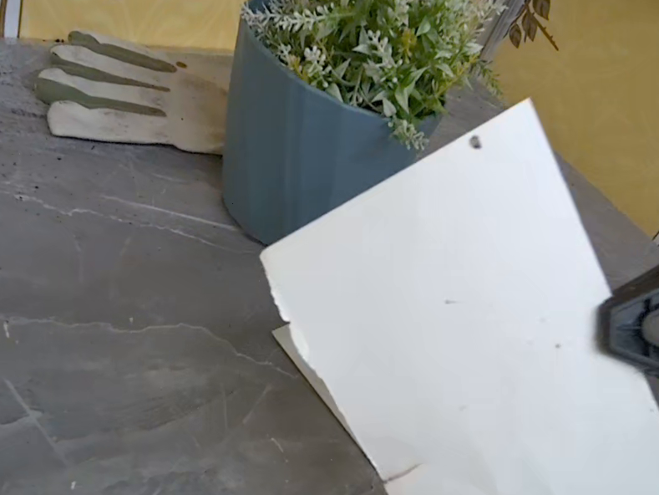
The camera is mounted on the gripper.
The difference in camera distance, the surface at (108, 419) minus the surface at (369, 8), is -49 millimetres.
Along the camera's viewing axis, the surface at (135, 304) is 317 millimetres out.
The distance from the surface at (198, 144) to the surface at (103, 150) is 68 millimetres.
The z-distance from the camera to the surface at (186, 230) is 375 millimetres.
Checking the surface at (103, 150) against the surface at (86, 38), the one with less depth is the surface at (103, 150).
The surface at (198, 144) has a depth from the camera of 434 millimetres.
